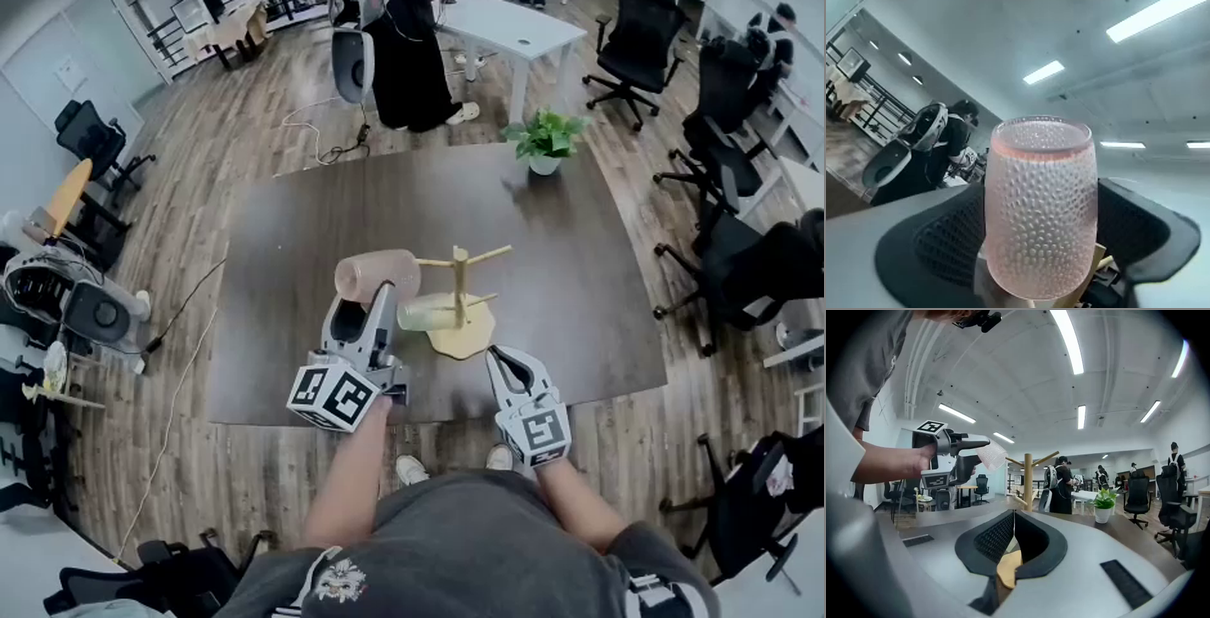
[request] Of the two, the spot at pixel 1196,121 and the spot at pixel 993,64, which one is farther back?
[reply] the spot at pixel 993,64
[request] Tell me: the spot at pixel 1127,74 or the spot at pixel 1025,38, which is nearer the camera?
[reply] the spot at pixel 1127,74
[request] I want to know how far the spot at pixel 993,10 is from the spot at pixel 1196,121.
[reply] roughly 497 centimetres
[request] What's the distance from my viewpoint to the spot at pixel 1196,67?
[reply] roughly 186 centimetres
[request] Find the distance between the spot at pixel 1110,83 and the camera.
[reply] roughly 327 centimetres
[request] If you measured straight from the spot at pixel 1196,67 to the spot at pixel 1110,83 with a ruler, what would you get?
[reply] roughly 166 centimetres
